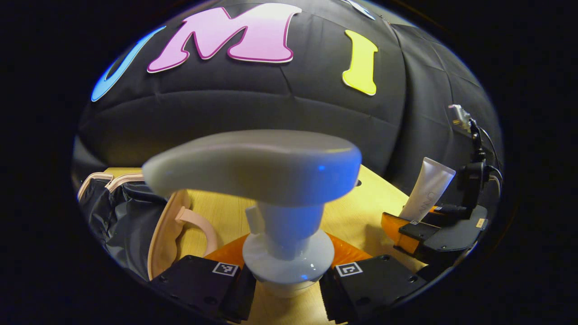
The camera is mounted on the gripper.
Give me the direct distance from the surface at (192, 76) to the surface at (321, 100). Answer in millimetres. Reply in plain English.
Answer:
The surface at (192, 76) and the surface at (321, 100) are 331 mm apart.
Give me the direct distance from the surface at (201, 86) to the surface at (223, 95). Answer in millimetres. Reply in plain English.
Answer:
The surface at (201, 86) and the surface at (223, 95) are 62 mm apart.
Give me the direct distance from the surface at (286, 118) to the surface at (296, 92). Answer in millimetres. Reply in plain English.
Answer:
The surface at (286, 118) and the surface at (296, 92) are 80 mm apart.
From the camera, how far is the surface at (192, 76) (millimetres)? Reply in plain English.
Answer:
The surface at (192, 76) has a depth from the camera of 200 mm.
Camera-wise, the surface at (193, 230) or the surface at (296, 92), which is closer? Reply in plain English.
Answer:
Comparing the surface at (193, 230) with the surface at (296, 92), the nearer to the camera is the surface at (193, 230).
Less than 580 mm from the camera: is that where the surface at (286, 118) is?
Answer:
yep
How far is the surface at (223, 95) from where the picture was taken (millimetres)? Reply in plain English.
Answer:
The range from the camera to the surface at (223, 95) is 261 mm.
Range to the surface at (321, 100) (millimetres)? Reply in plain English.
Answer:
The camera sees the surface at (321, 100) at a depth of 344 mm.
